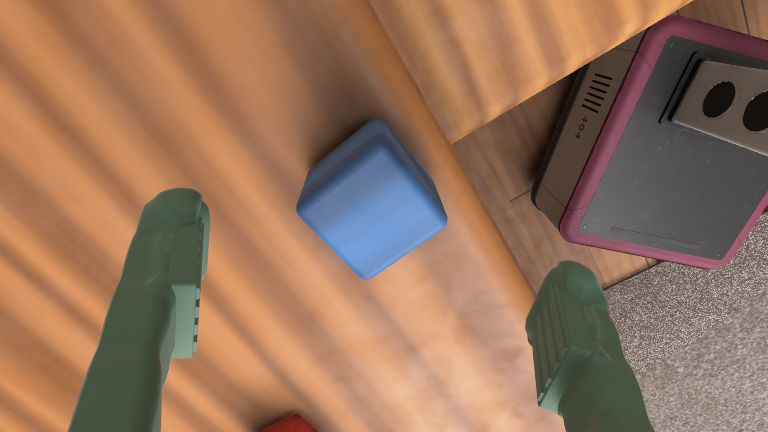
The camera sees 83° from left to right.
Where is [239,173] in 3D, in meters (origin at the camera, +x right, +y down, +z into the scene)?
(-0.075, -0.022, 0.226)

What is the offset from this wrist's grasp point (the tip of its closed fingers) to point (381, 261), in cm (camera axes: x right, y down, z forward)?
(0.0, 0.5, 5.9)

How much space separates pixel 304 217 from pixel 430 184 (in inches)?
2.46

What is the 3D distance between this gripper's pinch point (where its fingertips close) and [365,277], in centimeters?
6.5

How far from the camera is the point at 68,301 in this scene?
25.6 centimetres

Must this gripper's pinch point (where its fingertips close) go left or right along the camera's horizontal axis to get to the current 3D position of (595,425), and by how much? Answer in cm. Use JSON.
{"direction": "right", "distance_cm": 4.5}

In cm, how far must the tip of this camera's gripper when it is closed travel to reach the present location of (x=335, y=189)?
5.4

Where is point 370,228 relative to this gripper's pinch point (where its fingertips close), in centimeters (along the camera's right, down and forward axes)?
(-0.4, -1.0, 5.2)

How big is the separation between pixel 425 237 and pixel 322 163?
0.063 metres

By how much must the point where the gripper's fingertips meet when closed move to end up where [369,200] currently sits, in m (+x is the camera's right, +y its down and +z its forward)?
(-0.005, -0.022, 0.046)

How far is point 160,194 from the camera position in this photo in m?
0.113

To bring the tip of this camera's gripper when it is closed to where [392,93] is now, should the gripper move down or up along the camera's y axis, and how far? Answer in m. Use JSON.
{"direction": "up", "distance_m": 0.076}

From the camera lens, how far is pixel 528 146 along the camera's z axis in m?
1.019

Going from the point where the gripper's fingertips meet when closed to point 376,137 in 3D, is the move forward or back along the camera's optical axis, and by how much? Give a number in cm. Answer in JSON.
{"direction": "forward", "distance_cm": 4.4}

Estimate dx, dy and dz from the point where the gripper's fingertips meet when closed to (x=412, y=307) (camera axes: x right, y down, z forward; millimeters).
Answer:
(19, 41, 133)

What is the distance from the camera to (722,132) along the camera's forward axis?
2.084 feet

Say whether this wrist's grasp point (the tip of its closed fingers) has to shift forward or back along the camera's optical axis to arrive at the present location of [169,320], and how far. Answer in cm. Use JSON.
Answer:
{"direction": "back", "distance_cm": 5.0}

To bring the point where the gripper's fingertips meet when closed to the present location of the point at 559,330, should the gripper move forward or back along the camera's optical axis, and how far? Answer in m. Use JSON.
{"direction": "back", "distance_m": 0.024}

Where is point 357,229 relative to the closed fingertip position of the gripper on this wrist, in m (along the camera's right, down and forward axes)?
(-0.010, -0.009, 0.052)

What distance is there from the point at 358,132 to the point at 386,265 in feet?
0.214
